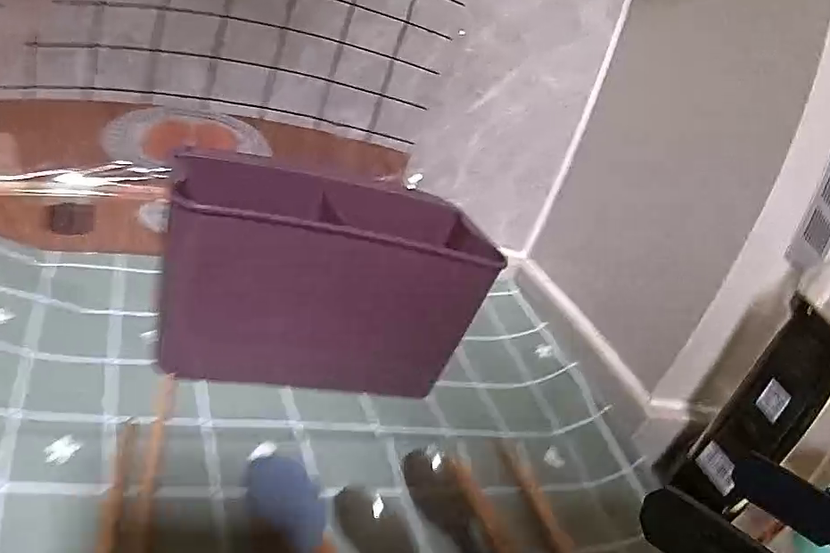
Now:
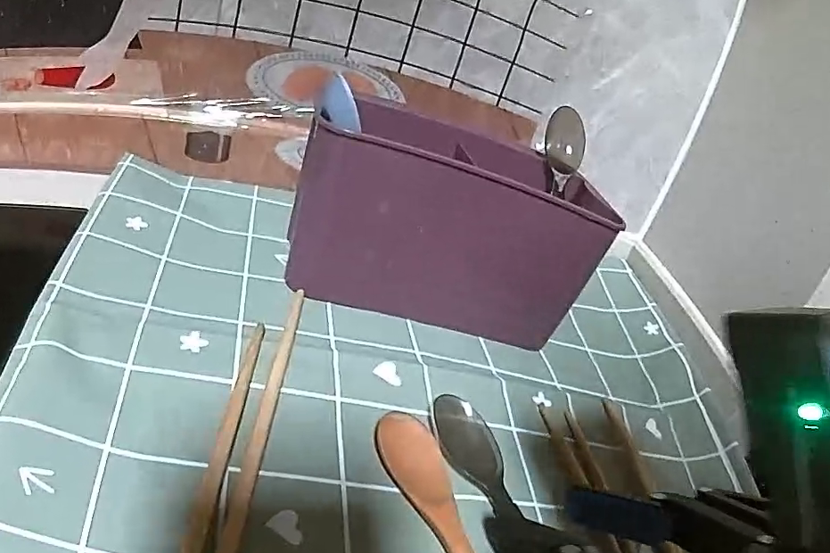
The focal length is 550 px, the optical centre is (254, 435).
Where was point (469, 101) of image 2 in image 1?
[337, 140]
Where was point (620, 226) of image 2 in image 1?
[499, 263]
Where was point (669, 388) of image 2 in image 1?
[567, 412]
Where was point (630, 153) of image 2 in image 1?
[510, 172]
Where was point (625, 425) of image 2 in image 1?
[522, 461]
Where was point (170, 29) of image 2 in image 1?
[23, 97]
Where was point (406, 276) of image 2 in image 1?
[278, 345]
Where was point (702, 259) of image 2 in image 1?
[591, 273]
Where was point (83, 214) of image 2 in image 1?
out of view
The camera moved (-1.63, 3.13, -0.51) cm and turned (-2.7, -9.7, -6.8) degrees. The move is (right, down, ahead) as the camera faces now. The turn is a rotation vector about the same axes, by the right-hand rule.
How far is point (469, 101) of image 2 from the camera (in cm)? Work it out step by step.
Same point in image 1: (337, 140)
Lens distortion: too large to triangulate
Depth: about 33.1 cm
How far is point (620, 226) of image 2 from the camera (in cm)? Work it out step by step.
Same point in image 1: (499, 263)
Lens distortion: too large to triangulate
Depth: about 24.2 cm
